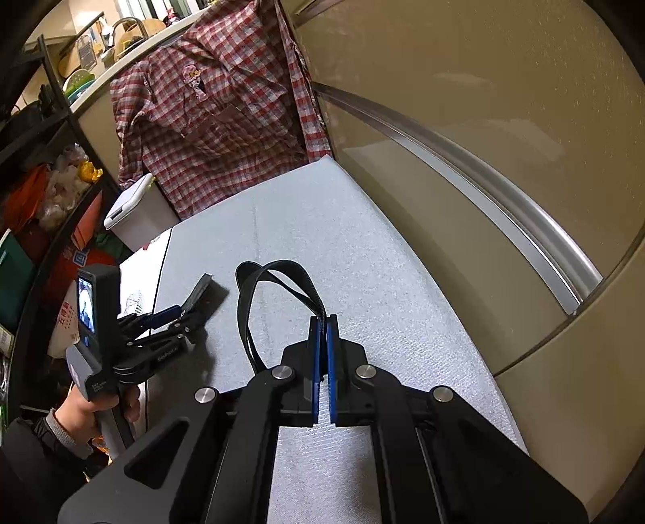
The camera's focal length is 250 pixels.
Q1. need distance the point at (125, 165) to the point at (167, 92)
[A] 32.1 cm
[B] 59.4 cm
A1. [A] 32.1 cm

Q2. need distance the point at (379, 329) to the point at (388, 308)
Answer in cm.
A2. 2.4 cm.

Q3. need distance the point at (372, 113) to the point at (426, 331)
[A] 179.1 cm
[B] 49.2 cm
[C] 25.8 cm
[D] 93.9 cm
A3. [C] 25.8 cm

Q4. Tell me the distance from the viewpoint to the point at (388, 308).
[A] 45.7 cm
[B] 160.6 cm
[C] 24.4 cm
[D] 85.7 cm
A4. [C] 24.4 cm

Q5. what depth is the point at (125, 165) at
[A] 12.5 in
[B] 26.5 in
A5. [B] 26.5 in

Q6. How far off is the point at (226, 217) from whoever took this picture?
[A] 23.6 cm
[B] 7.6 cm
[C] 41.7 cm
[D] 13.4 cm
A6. [C] 41.7 cm

